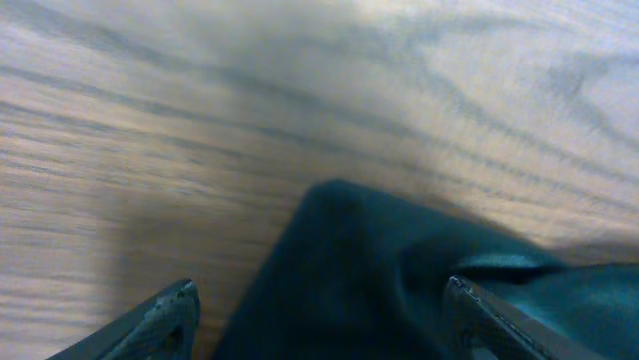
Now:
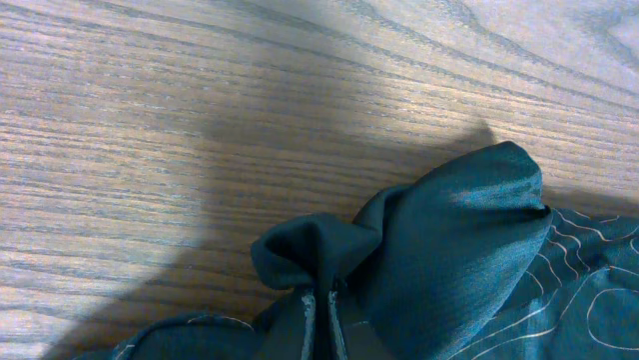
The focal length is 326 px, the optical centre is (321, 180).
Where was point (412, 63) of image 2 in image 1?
[526, 177]
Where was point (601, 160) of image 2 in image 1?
out of view
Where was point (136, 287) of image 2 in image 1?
out of view
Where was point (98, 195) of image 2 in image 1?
out of view
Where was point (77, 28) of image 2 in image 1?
[77, 127]
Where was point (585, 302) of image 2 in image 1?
out of view
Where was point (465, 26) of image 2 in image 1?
[583, 128]
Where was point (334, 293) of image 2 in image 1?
on the gripper
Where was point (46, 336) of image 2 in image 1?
out of view
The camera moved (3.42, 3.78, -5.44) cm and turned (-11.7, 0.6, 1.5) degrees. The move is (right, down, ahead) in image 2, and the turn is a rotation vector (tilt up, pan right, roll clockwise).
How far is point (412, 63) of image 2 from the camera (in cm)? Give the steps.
Same point in image 1: (526, 177)
Lens distortion: small
Without the rotation = (526, 177) rotated by (11.7, -0.6, -1.5) degrees = (525, 104)
Disparity in x = 525 - 412 = 113 px
Pixels from centre = 525 - 321 = 204 px
Depth = (focal length × move right - pixels from centre × move ahead) / disparity = (326 × 3.42 - 204 × (-5.44)) / 113 = (1114.92 - (-1109.76)) / 113 = 2224.68 / 113 = 19.7 cm
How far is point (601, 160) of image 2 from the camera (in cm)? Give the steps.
Same point in image 1: out of view, so can't triangulate
Depth by eye ≈ 21.1 cm
